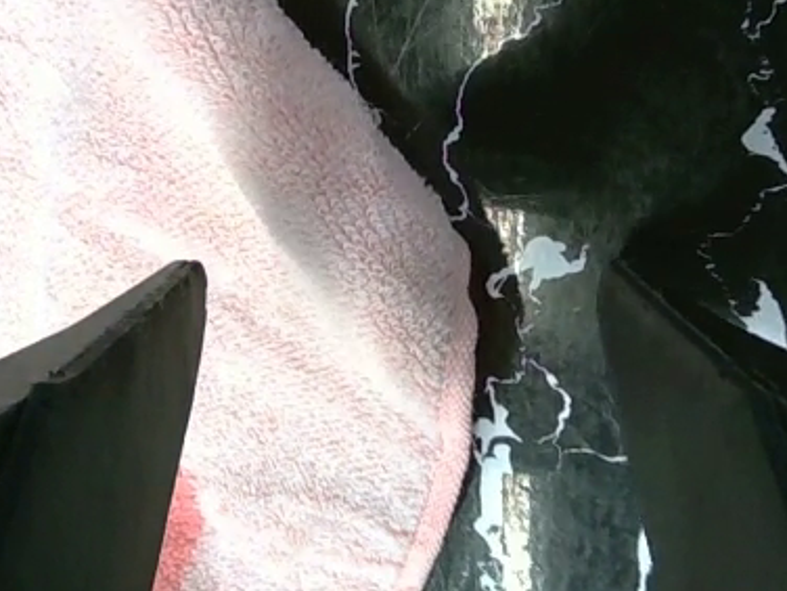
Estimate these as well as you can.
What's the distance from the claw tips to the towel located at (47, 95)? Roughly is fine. About 0.11 m straight-line.
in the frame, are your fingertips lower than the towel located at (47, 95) Yes.
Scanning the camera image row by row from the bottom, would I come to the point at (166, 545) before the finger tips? Yes.
